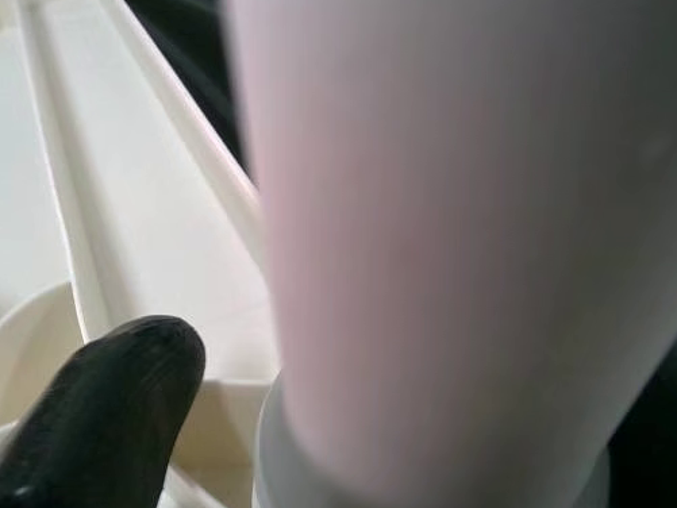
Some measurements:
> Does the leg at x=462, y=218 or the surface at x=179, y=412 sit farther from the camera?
The more distant is the surface at x=179, y=412.
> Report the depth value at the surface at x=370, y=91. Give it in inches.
Depth: 2.4in.
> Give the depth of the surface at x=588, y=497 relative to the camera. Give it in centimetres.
6.7cm.
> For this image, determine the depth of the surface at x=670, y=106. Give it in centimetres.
It's about 5.3cm away.
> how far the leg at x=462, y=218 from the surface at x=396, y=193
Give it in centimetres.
Somewhere around 0.8cm.
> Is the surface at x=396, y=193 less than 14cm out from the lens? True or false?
True
